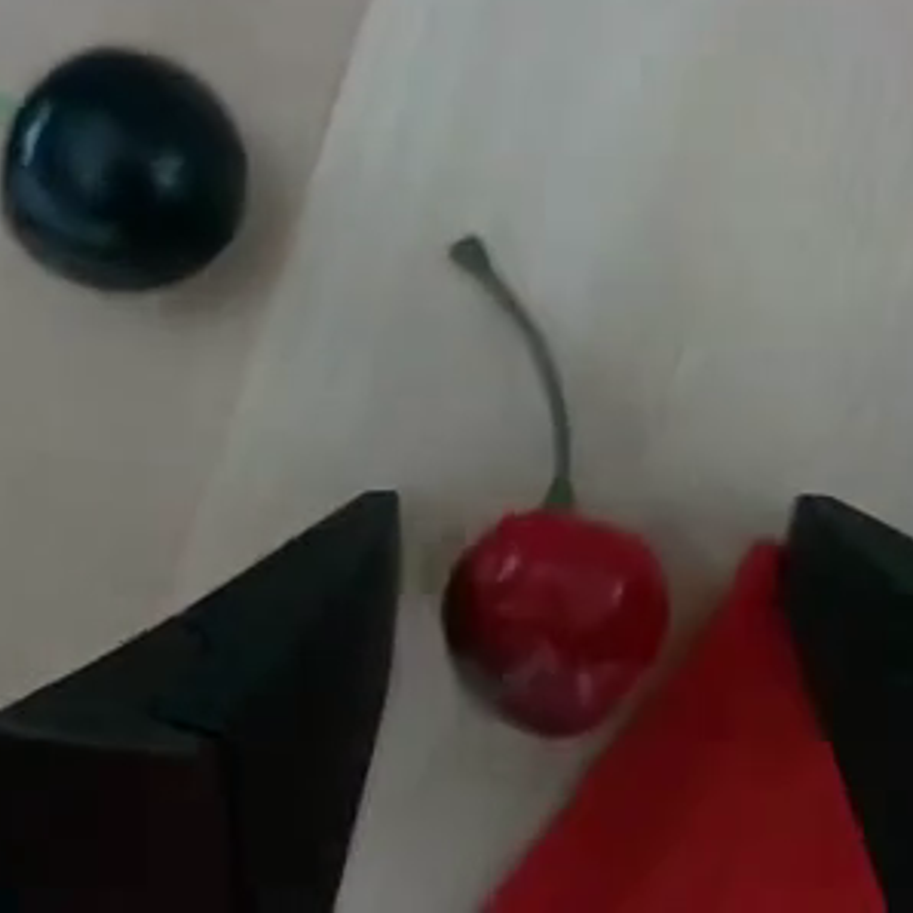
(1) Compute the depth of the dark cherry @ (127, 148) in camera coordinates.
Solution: ~9.0 cm
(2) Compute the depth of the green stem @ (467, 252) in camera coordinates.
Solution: ~10.9 cm
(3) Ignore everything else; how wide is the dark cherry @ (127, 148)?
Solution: ~2.1 cm
